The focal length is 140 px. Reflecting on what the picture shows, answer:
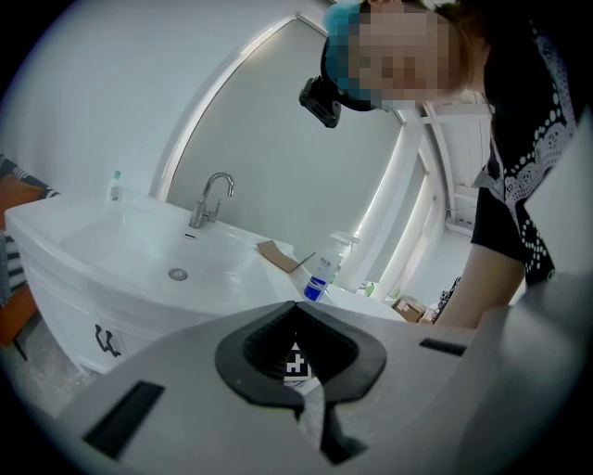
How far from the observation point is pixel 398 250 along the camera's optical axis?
1859mm

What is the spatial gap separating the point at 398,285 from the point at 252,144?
3298mm

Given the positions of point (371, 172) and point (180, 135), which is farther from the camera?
point (371, 172)

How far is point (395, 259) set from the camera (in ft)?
6.135

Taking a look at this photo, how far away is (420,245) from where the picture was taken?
2215 millimetres

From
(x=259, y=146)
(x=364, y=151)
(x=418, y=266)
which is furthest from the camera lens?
(x=418, y=266)

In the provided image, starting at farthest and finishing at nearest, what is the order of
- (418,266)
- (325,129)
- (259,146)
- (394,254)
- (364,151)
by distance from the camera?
(418,266) > (394,254) > (364,151) > (325,129) > (259,146)

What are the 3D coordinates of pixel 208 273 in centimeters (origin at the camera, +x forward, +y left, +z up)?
(48.1, 33.5, -14.7)

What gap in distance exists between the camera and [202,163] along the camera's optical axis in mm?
619

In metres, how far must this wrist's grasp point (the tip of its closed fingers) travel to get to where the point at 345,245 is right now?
0.321

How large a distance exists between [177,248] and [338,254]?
563 millimetres

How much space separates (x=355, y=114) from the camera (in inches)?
33.85

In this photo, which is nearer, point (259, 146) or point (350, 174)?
point (259, 146)

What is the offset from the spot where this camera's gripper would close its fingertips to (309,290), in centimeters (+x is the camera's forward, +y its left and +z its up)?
(31.2, -4.2, -12.2)

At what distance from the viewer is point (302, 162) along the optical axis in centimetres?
85.4

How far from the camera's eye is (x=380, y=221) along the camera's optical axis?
48.46 inches

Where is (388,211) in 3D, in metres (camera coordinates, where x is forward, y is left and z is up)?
(1.191, -0.919, 0.230)

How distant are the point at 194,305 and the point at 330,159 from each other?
1124 millimetres

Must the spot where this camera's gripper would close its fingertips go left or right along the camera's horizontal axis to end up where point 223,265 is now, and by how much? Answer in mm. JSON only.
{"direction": "left", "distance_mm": 294}

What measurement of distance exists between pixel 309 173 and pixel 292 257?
22.64 inches

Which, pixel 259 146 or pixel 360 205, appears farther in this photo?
pixel 360 205

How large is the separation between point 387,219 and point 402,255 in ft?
3.439

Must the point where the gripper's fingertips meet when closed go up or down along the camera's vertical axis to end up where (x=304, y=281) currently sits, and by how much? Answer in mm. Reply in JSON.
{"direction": "down", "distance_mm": 131}

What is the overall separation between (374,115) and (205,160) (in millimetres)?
1442

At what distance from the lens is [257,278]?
1.620ft

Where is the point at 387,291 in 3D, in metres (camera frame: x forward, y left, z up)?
(1.842, -1.459, -0.877)

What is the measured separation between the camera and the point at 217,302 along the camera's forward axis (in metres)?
0.404
